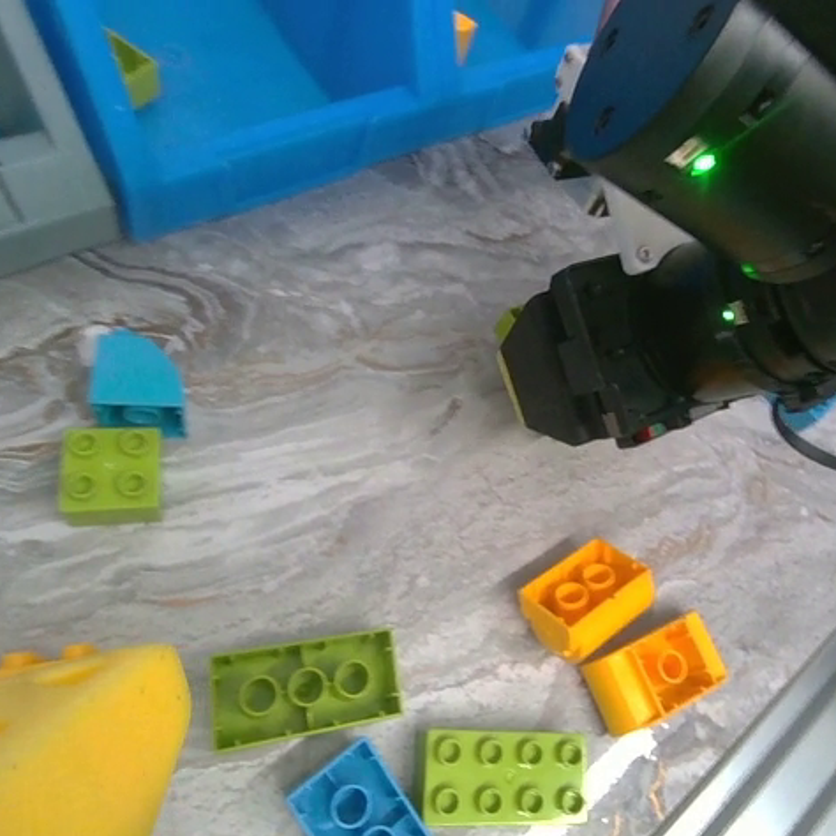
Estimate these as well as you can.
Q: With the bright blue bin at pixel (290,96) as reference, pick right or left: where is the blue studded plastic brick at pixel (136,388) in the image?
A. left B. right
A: A.
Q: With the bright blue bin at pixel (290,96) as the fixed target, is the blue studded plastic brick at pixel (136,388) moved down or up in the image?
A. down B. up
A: B.
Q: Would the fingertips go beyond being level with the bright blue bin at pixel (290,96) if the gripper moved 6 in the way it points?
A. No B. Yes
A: A.
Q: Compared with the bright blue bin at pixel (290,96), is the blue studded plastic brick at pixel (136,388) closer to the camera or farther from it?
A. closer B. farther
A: A.
